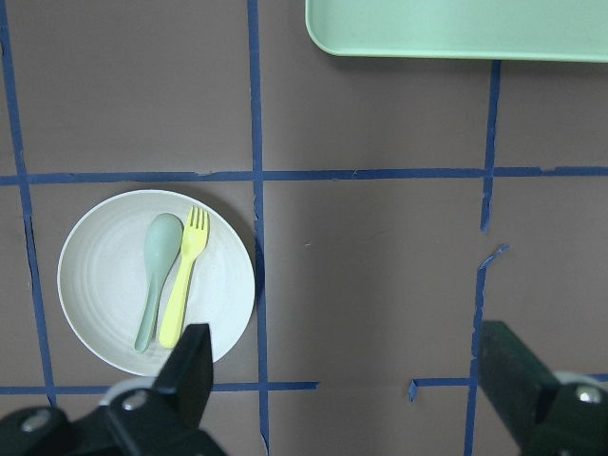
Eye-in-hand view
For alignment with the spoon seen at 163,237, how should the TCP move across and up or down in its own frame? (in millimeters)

Move 167mm to the left and 32mm down.

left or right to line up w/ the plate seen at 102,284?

I'd say left.

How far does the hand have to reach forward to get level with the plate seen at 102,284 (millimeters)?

Close to 294mm.

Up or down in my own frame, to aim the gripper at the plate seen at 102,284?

You'd move down.

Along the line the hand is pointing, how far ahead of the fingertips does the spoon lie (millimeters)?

Something like 286mm.

